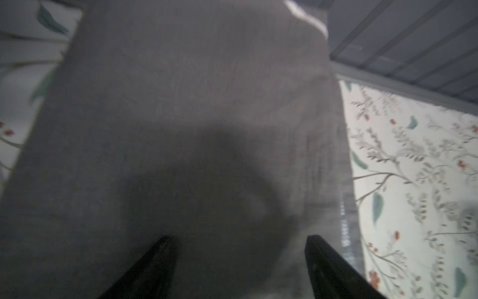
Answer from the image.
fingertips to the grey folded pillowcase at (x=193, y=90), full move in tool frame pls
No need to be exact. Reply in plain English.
To get to the grey folded pillowcase at (x=193, y=90): 3 cm to the left, 7 cm up and 5 cm forward.
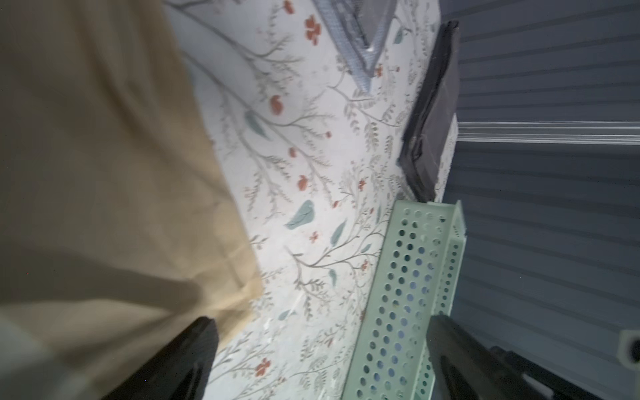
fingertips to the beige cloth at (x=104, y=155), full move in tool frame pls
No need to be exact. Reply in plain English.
To get to the beige cloth at (x=104, y=155): 8 cm to the left, 6 cm up and 2 cm forward.
